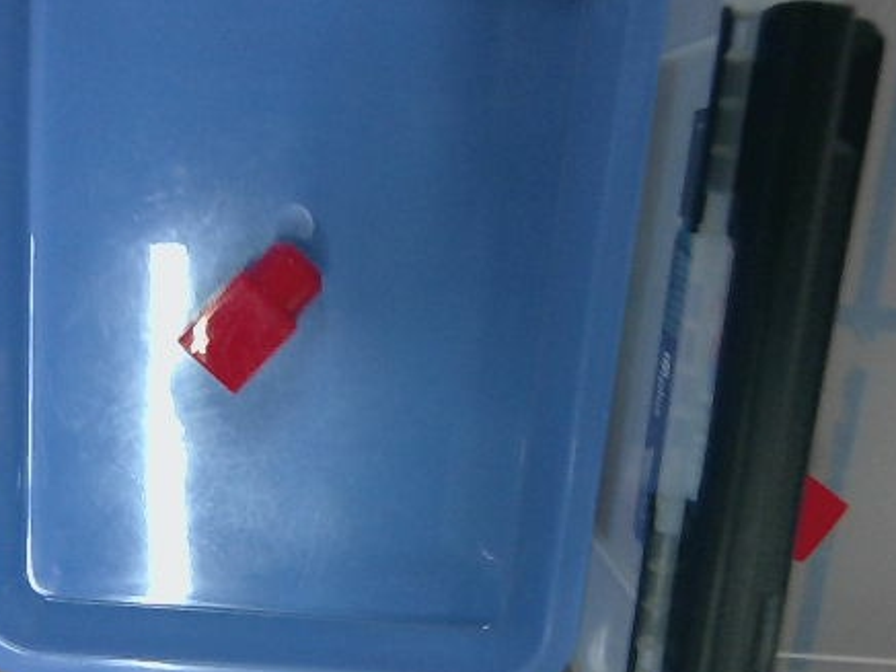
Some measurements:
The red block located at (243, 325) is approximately 3 cm in width.
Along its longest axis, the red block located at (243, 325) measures 5 cm.
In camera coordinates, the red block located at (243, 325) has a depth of 35 cm.
